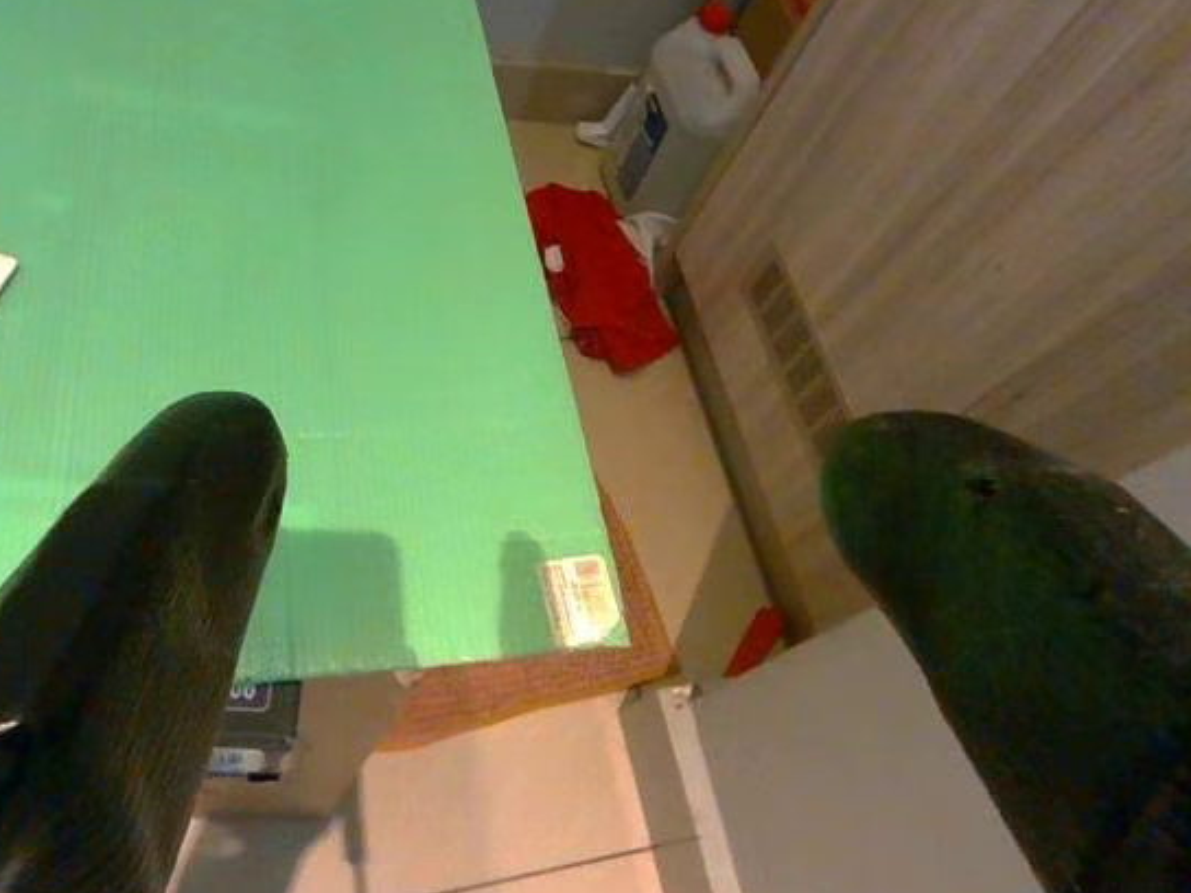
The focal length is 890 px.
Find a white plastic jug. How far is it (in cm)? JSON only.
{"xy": [695, 95], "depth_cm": 94.7}
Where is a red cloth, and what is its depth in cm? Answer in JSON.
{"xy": [603, 292], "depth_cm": 98.7}
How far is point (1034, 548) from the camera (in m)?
0.07
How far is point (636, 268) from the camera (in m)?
1.01
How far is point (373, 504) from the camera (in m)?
0.28
